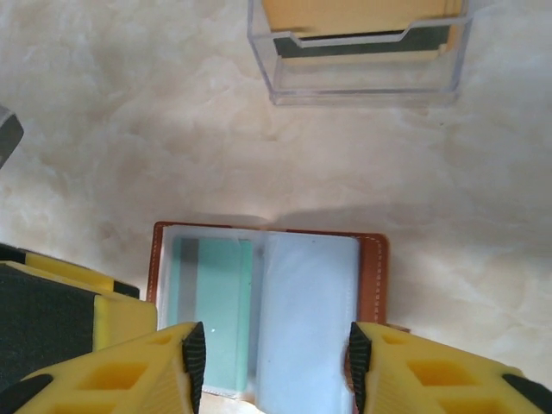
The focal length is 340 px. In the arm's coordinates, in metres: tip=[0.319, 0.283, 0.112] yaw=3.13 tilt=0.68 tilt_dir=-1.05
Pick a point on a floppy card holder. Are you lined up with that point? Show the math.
Floppy card holder: pixel (313, 292)
Where the gripper would land if lowered vertically: (343, 298)
Error right in the image ≈ -0.016 m
Error up in the image ≈ 0.002 m
Image right, in the arm's axes = (cos(yaw), sin(yaw)) = (cos(3.13), sin(3.13)) = (-1.000, 0.012)
Image up, in the arm's axes = (-sin(yaw), cos(yaw)) = (-0.012, -1.000)
Move = error right × image right + error up × image up = -0.016 × (-1.000, 0.012) + 0.002 × (-0.012, -1.000) = (0.016, -0.002) m
Target = tip + move = (0.319, 0.283) + (0.016, -0.002) = (0.335, 0.281) m
Length of the move = √(0.016² + (-0.002)²) = 0.016 m
Lined up (within 0.02 m)? 0.016 < 0.02, so yes
